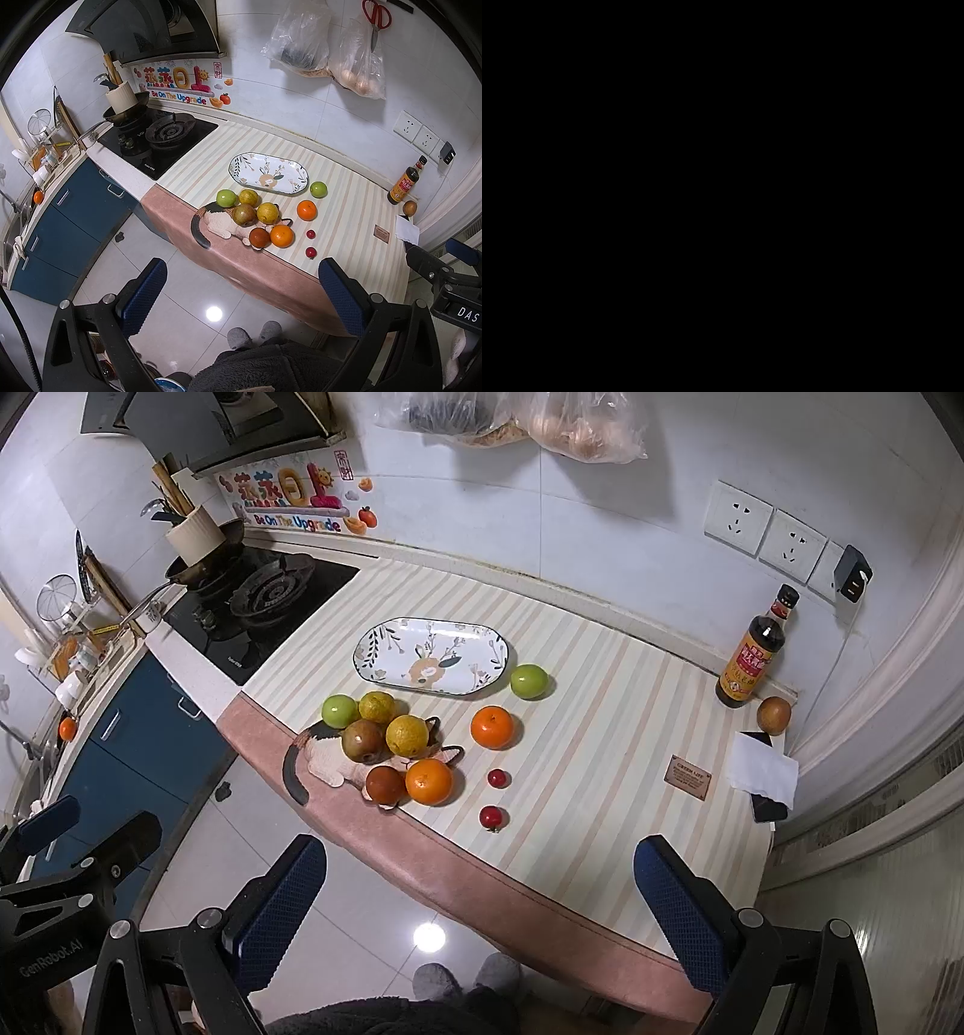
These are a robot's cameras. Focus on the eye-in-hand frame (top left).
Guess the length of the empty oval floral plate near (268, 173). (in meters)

around 0.285 meters

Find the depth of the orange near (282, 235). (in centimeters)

around 47.8 centimeters

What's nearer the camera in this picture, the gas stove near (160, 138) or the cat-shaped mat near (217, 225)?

the cat-shaped mat

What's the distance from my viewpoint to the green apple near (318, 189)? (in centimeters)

around 56.4 centimeters

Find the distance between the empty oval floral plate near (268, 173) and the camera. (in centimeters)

around 64.9 centimeters

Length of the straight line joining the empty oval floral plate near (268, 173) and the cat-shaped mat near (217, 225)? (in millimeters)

around 261 millimeters

